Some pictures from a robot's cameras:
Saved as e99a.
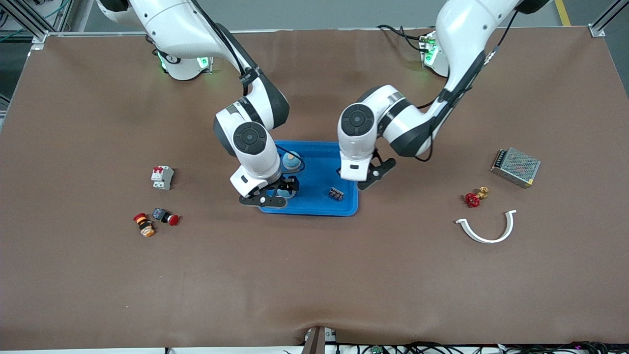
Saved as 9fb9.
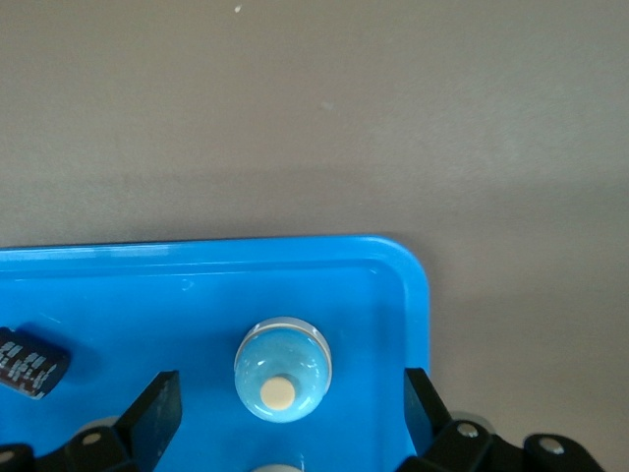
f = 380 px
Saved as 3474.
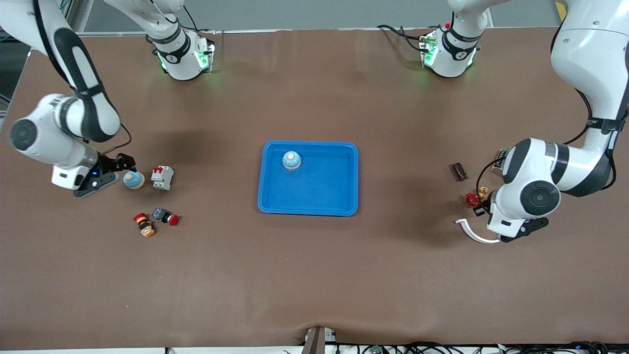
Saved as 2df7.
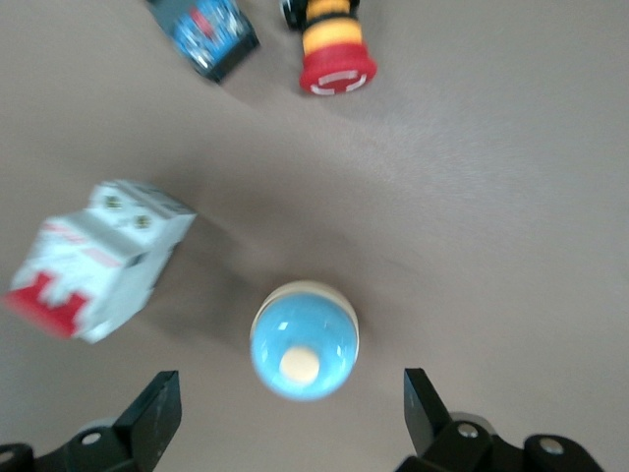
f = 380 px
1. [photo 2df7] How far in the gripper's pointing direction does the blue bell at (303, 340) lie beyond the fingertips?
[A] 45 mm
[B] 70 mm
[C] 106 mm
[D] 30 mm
D
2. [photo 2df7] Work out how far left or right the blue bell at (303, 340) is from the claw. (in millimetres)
right by 4 mm
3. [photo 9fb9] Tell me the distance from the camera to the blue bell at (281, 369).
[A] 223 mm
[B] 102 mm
A
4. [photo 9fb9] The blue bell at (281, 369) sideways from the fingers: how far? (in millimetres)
left by 9 mm
